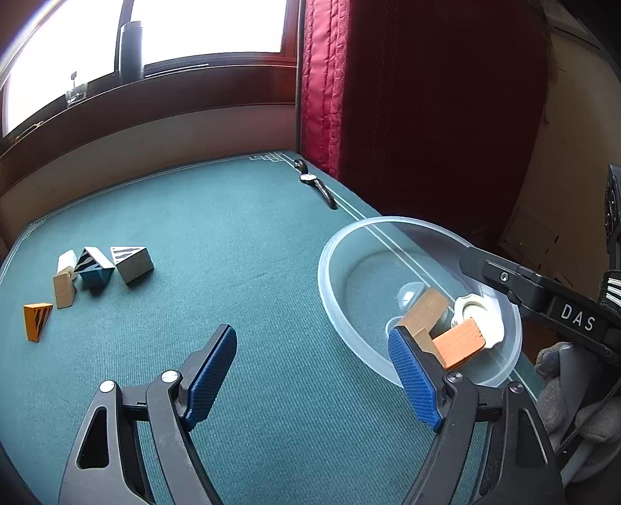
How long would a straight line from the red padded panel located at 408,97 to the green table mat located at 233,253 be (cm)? ~43.6cm
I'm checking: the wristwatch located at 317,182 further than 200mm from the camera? yes
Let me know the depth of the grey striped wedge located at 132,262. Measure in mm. ~201mm
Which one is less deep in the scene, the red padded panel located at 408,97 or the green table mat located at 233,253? the green table mat
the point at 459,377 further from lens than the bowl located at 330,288 no
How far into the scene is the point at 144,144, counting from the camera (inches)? ~16.1in
